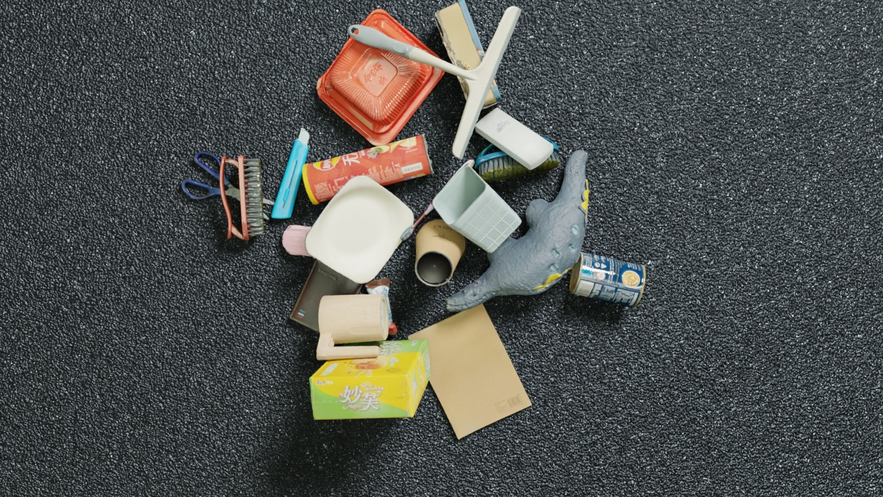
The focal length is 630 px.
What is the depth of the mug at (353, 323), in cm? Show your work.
Edge pixels: (318, 327), (389, 327)
Actual size ≈ 11.9 cm
Size in the image = 389 - 318 = 71 px
Distance = focal length × actual size / size in the image = 630 × 11.9 / 71 = 105.6 cm
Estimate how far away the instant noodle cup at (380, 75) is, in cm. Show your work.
Edge pixels: (415, 36), (343, 120)
Actual size ≈ 18.4 cm
Size in the image = √((415 - 343)² + (120 - 36)²) = 111 px
Distance = focal length × actual size / size in the image = 630 × 18.4 / 111 = 104.4 cm
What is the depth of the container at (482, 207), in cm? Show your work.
Edge pixels: (448, 181), (503, 242)
Actual size ≈ 13.6 cm
Size in the image = √((503 - 448)² + (242 - 181)²) = 82 px
Distance = focal length × actual size / size in the image = 630 × 13.6 / 82 = 104.5 cm
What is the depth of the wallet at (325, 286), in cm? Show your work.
Edge pixels: (337, 272), (308, 327)
Actual size ≈ 11.3 cm
Size in the image = √((337 - 308)² + (327 - 272)²) = 62 px
Distance = focal length × actual size / size in the image = 630 × 11.3 / 62 = 114.8 cm
